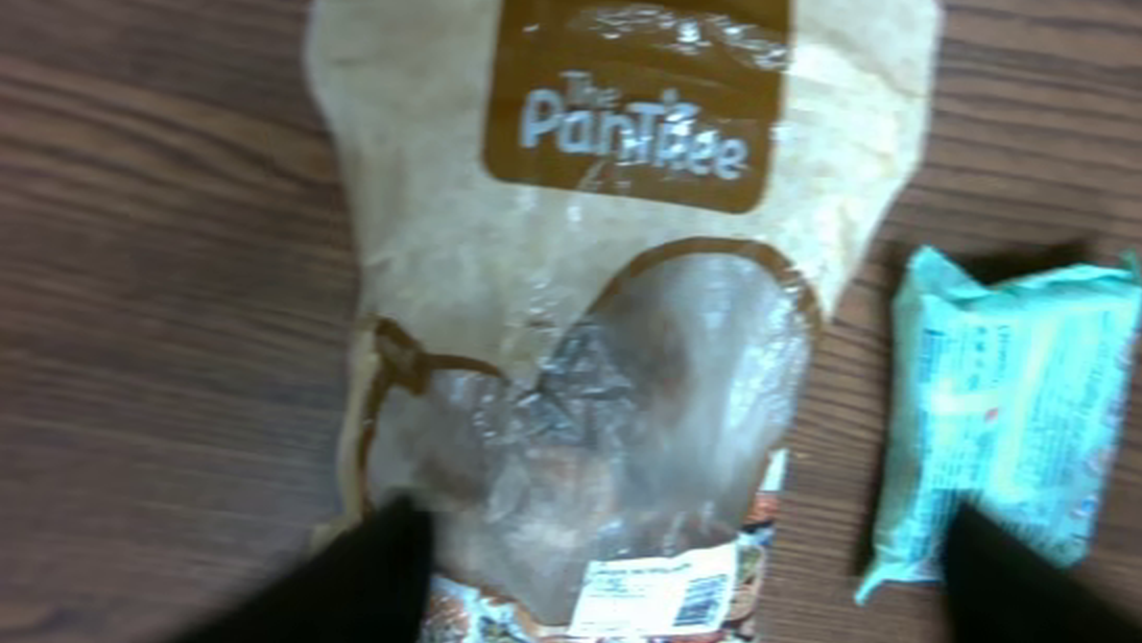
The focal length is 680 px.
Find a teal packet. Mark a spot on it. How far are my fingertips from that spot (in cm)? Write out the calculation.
Where the fingertips would meet: pixel (660, 526), depth ≈ 9.5 cm
Teal packet: pixel (1013, 347), depth ≈ 19.2 cm
Forward = object depth - fingertip depth = 19.2 - 9.5 = 9.7 cm
Right of the fingertips ≈ 9.9 cm
Down from the fingertips ≈ -1.6 cm
Distance = √(forward² + right² + down²) = √(9.7² + 9.9² + (-1.6)²) = 14.0 cm
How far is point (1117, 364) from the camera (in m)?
0.200
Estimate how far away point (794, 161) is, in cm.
17.1
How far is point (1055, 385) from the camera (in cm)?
19.9
